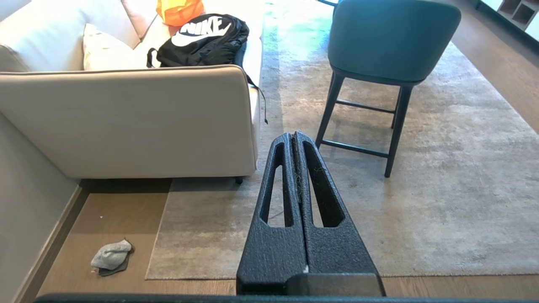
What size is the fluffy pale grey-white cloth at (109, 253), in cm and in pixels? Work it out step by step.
Physical size ≈ 9.6 cm
Edges: (103, 246), (120, 264)
Apparent size = √((120 − 103)² + (264 − 246)²) = 25 px
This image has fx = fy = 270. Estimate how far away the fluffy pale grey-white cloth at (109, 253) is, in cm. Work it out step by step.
Distance from the camera = focal length × physical size ÷ apparent size = 270 × 9.6 ÷ 25 = 103.7 cm
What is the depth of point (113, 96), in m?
0.854
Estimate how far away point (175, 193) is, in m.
1.293
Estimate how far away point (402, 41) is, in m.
0.846
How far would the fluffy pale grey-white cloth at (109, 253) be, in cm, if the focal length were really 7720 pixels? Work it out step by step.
Distance from the camera = focal length × physical size ÷ apparent size = 7720 × 9.6 ÷ 25 = 2964.5 cm
